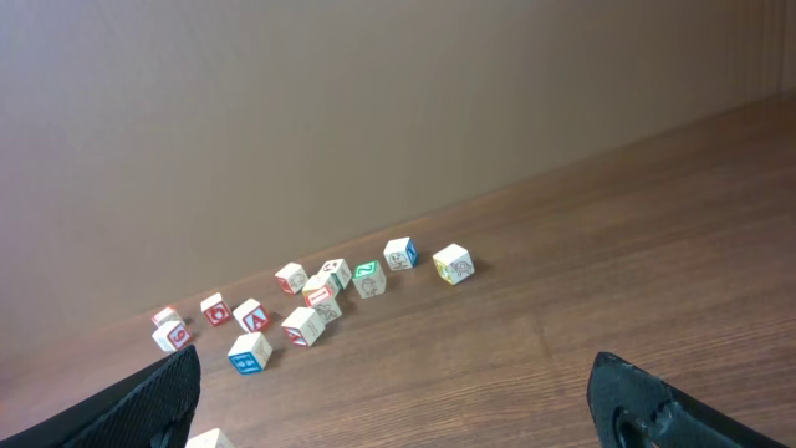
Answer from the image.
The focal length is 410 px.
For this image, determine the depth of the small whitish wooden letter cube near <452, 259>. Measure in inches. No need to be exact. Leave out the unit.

17

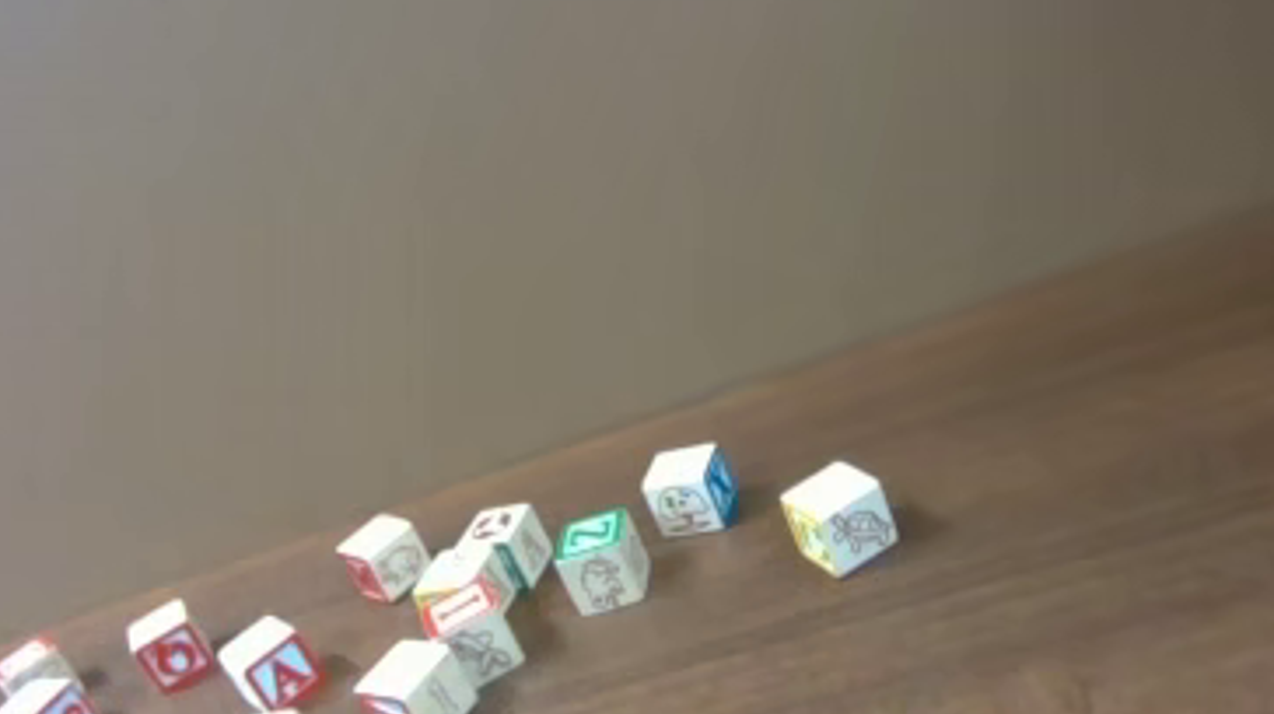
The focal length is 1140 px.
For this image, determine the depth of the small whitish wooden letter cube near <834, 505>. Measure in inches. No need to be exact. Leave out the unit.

17

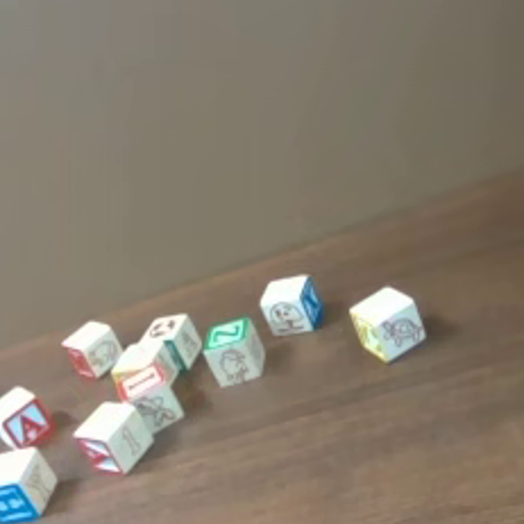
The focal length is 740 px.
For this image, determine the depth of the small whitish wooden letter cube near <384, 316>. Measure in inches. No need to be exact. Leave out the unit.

17

